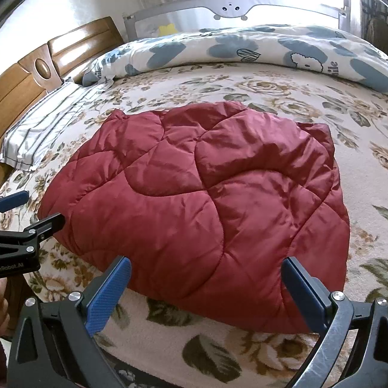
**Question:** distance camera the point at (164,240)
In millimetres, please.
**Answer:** 168 millimetres

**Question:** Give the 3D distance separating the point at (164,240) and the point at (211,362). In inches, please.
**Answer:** 6.6 inches

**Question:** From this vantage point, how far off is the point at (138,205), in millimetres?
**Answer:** 193 millimetres

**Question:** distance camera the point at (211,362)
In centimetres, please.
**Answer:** 15.4 centimetres

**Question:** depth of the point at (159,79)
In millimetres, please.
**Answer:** 713 millimetres

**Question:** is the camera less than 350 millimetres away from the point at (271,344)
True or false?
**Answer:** True

